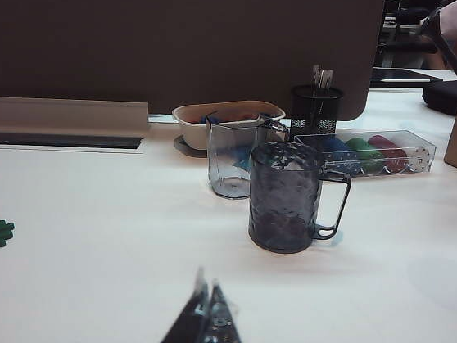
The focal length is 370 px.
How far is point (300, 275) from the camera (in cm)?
36.3
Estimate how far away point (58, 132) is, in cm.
68.3
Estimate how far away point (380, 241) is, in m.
0.42
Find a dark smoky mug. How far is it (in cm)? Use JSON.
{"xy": [288, 173], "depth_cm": 35.5}
